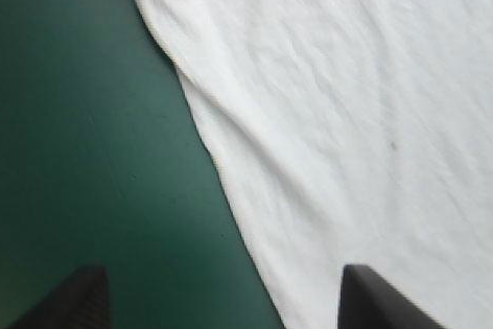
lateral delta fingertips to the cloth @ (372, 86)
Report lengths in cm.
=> 10.3 to the right
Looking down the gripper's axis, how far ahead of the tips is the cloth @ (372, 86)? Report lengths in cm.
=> 25.2
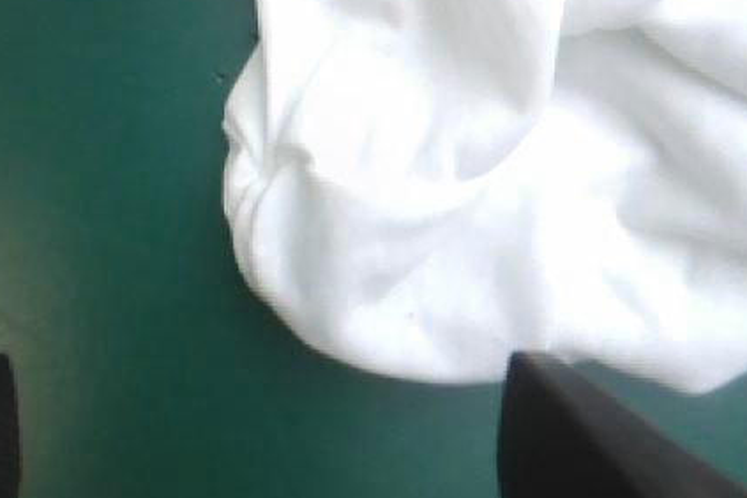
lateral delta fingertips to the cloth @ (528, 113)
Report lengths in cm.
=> 6.1 to the right
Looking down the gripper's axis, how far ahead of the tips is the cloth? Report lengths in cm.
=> 9.0
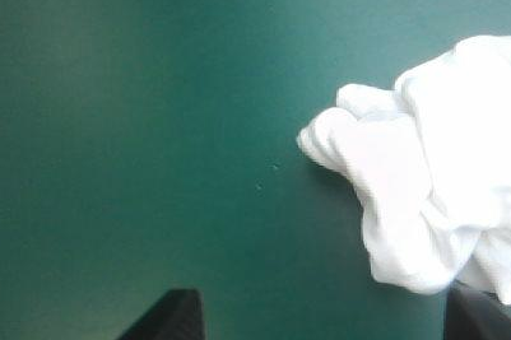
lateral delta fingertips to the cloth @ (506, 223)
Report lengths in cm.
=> 8.1 to the right
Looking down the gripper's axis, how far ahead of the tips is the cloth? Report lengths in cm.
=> 14.8
